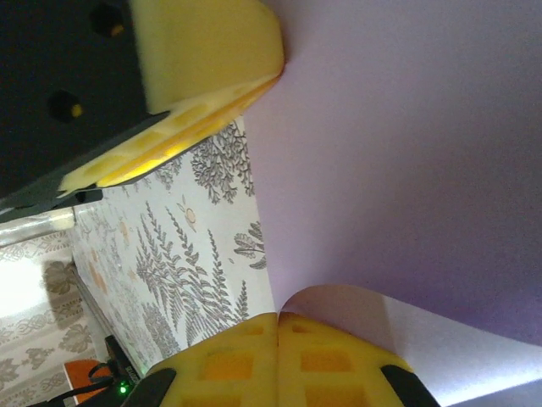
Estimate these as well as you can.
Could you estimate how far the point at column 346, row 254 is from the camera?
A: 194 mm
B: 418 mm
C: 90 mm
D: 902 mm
C: 90 mm
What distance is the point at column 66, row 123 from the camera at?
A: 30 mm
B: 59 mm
B: 59 mm
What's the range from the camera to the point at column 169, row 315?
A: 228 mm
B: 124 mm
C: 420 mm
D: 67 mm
A: 228 mm
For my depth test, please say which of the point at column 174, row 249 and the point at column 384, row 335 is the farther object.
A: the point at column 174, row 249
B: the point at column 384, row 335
A: the point at column 174, row 249
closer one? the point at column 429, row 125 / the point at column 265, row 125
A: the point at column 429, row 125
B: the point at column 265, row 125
A: the point at column 429, row 125
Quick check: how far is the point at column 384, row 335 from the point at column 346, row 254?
23 mm
